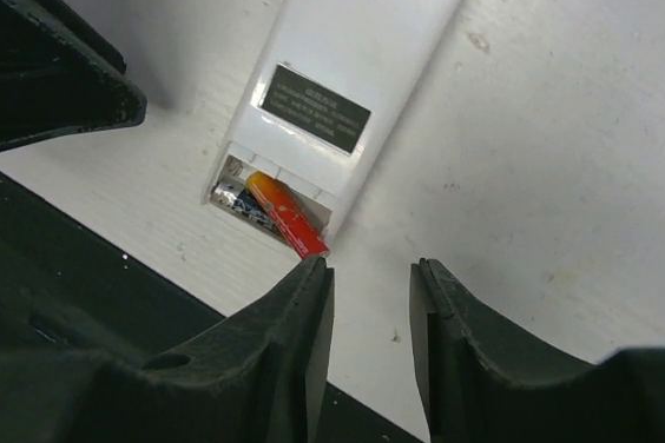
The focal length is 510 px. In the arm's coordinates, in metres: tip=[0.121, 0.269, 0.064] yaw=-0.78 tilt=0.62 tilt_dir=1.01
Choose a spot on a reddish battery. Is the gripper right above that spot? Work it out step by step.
Reddish battery: at (268, 190)
Spot straight below the gripper: (396, 208)
Offset right in the picture ≈ -0.046 m
Offset up in the picture ≈ 0.011 m
Picture right, in the arm's axes = (cos(yaw), sin(yaw)) = (cos(-0.78), sin(-0.78)) = (0.711, -0.703)
Picture up, in the arm's axes = (-sin(yaw), cos(yaw)) = (0.703, 0.711)
Move = offset right × picture right + offset up × picture up = -0.046 × (0.711, -0.703) + 0.011 × (0.703, 0.711) = (-0.025, 0.040) m
Target = tip + move = (0.121, 0.269) + (-0.025, 0.040) = (0.096, 0.309) m
Length of the move = √((-0.025)² + 0.040²) = 0.047 m
Lined up (within 0.02 m)? 0.047 ≥ 0.02, so no
